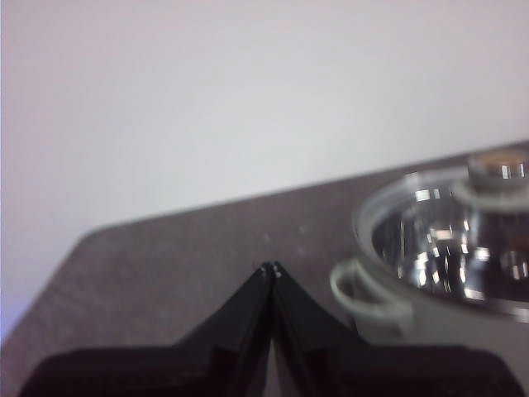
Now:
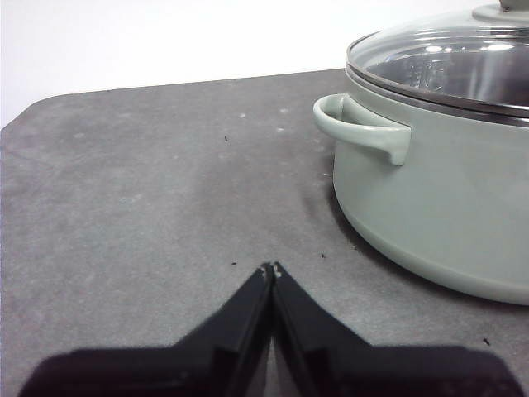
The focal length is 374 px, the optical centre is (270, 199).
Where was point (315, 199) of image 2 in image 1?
hidden
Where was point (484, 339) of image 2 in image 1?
out of view
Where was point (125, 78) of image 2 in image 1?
[160, 205]
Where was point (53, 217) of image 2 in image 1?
hidden
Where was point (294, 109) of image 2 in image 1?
[313, 228]
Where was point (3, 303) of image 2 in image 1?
out of view
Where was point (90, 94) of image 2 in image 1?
[130, 223]
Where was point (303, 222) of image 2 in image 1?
hidden
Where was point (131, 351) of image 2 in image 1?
on the gripper
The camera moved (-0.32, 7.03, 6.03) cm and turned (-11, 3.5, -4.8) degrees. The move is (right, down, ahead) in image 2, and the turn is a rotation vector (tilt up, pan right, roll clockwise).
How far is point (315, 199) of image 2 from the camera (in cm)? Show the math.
Match in image 1: hidden, so can't triangulate
Depth by eye ≈ 37.8 cm
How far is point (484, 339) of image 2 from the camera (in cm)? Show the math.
Match in image 1: out of view, so can't triangulate
Depth by eye ≈ 23.6 cm
